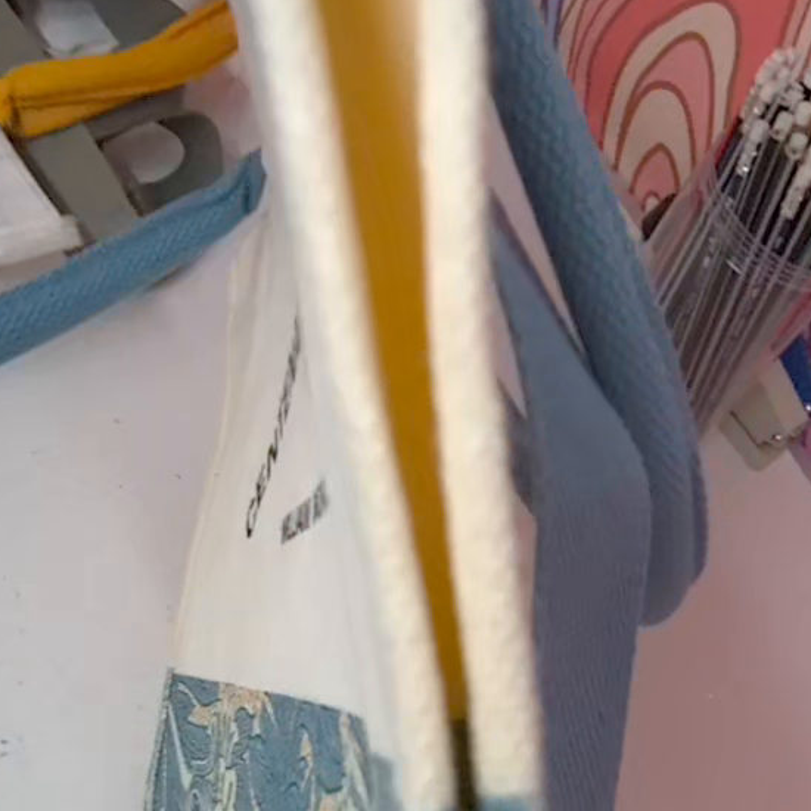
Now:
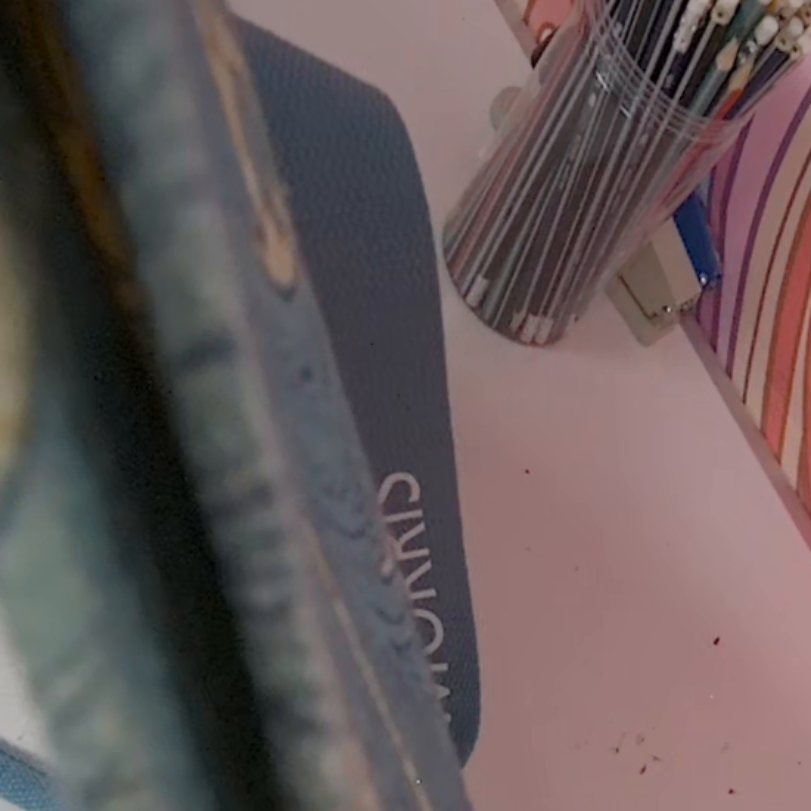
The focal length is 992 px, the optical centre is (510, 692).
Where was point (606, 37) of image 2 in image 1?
[718, 209]
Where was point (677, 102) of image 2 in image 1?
[786, 259]
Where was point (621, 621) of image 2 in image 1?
[747, 729]
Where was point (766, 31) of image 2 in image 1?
out of view
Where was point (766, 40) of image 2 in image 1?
out of view
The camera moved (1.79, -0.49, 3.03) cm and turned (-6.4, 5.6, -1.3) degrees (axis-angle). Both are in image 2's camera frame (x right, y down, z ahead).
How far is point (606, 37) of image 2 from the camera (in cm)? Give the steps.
Match in image 1: (718, 209)
Lens distortion: small, but non-square pixels can throw off triangulation
Estimated depth ≈ 38.7 cm
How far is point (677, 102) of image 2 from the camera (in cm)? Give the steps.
Match in image 1: (786, 259)
Lens distortion: small, but non-square pixels can throw off triangulation
Estimated depth ≈ 38.8 cm
